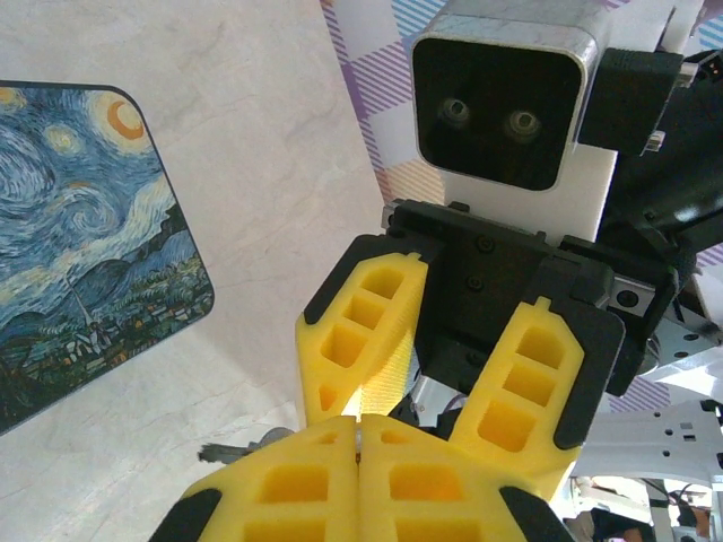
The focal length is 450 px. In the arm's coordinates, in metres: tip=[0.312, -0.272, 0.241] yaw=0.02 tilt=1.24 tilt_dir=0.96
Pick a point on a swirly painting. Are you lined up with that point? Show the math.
Swirly painting: pixel (104, 277)
Where the gripper would land if lowered vertically: left of the image
Offset right in the image ≈ 0.015 m
Offset up in the image ≈ 0.075 m
Image right, in the arm's axes = (cos(yaw), sin(yaw)) = (cos(0.02), sin(0.02)) = (1.000, 0.020)
Image up, in the arm's axes = (-sin(yaw), cos(yaw)) = (-0.020, 1.000)
Move = offset right × image right + offset up × image up = 0.015 × (1.000, 0.020) + 0.075 × (-0.020, 1.000) = (0.013, 0.075) m
New position = tip + move = (0.312, -0.272) + (0.013, 0.075) = (0.325, -0.197) m
Distance to move = √(0.013² + 0.075²) = 0.076 m
Lined up (within 0.02 m)? 0.076 ≥ 0.02, so no
